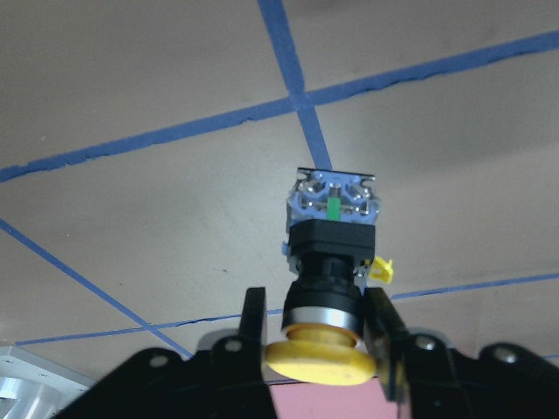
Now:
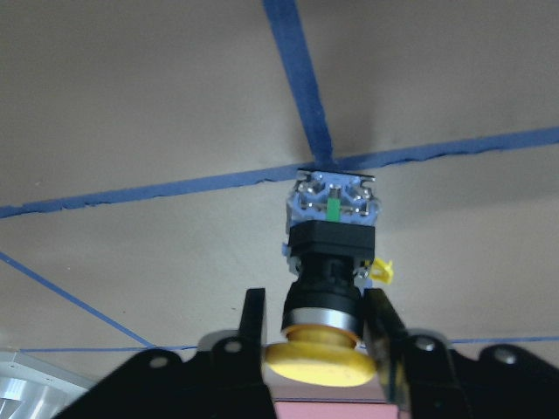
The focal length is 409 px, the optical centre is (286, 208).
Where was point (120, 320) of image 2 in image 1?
[117, 295]
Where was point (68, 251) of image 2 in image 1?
[68, 214]
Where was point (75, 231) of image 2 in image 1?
[75, 190]
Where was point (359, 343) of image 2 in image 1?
moved
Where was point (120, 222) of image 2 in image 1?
[117, 176]
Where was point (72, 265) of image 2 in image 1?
[72, 231]
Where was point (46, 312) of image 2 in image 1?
[44, 291]
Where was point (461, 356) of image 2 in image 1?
on the gripper
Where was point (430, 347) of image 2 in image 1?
on the gripper
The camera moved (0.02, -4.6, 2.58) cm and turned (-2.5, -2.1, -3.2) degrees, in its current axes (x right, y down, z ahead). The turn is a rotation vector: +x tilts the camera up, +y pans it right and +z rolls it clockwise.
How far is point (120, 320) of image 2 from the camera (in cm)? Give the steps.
In image 1: (117, 295)
Lens distortion: small
With the camera's turn undone = (117, 295) rotated by (2.5, 2.1, 3.2) degrees = (132, 266)
Shift in y = 266 - 320 = -54 px
Pixels from centre = 266 - 208 = 58 px
Depth = (focal length × move down - pixels from centre × move ahead) / shift = (409 × (-4.6) - 58 × 2.58) / (-54) = (-1881.4 - 149.64) / (-54) = -2031.04 / (-54) = 37.6 cm
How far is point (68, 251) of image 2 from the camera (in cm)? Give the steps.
In image 1: (68, 214)
Lens distortion: small
With the camera's turn undone = (68, 214) rotated by (2.5, 2.1, 3.2) degrees = (87, 185)
Shift in y = 185 - 251 = -66 px
Pixels from centre = 185 - 208 = -23 px
Depth = (focal length × move down - pixels from centre × move ahead) / shift = (409 × (-4.6) - (-23) × 2.58) / (-66) = (-1881.4 - (-59.34)) / (-66) = -1822.06 / (-66) = 27.6 cm
